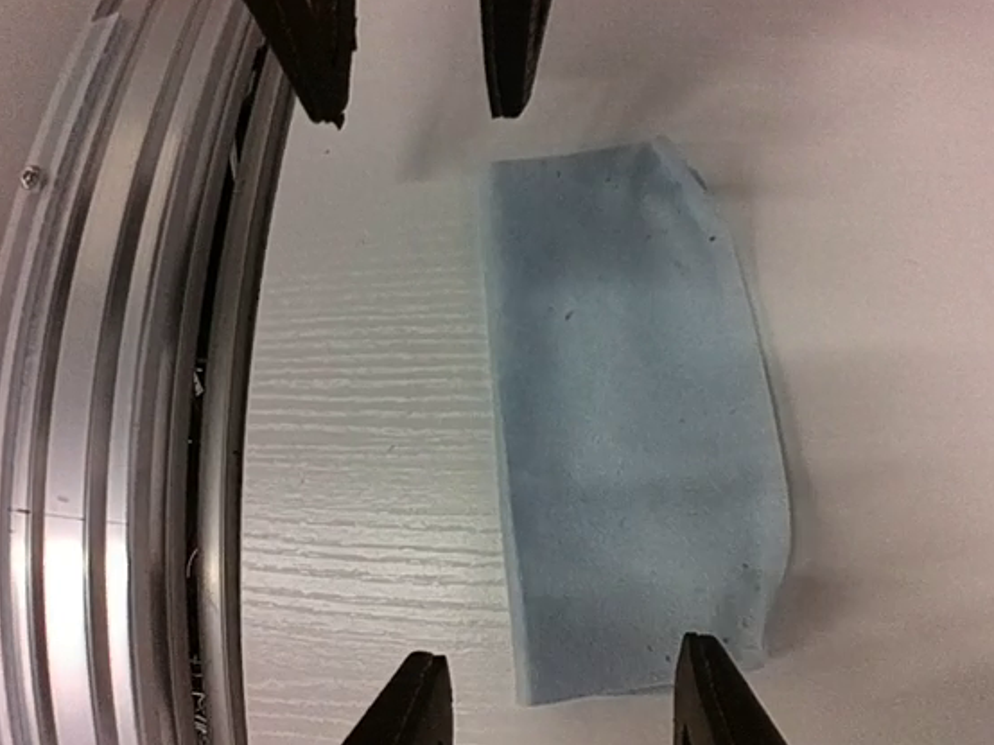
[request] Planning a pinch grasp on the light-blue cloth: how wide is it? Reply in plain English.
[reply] The real width of the light-blue cloth is roughly 2.8 inches.
